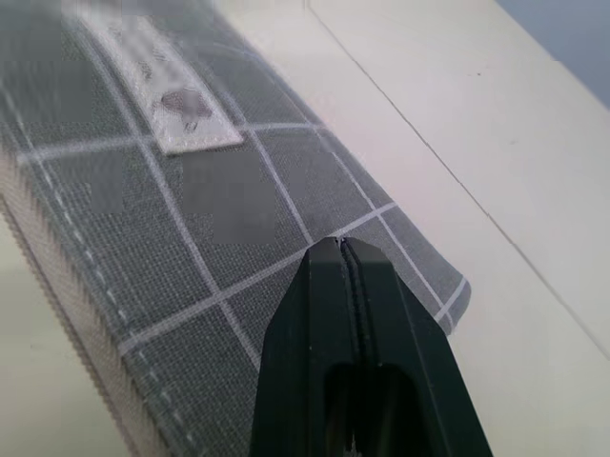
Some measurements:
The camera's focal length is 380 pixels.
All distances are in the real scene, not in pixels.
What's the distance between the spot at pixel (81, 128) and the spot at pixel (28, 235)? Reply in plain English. About 31 millimetres apart.
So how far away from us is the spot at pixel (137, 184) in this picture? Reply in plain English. Roughly 94 millimetres from the viewpoint.
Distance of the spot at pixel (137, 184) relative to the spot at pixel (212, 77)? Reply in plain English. Best guess: 52 millimetres.
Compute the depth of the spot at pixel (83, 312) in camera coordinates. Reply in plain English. That's 75 millimetres.
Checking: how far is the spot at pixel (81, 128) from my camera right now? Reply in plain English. The camera is 95 millimetres from the spot at pixel (81, 128).
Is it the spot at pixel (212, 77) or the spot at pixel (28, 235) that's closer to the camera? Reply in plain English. The spot at pixel (28, 235) is nearer.
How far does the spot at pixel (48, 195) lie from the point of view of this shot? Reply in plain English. Close to 83 millimetres.
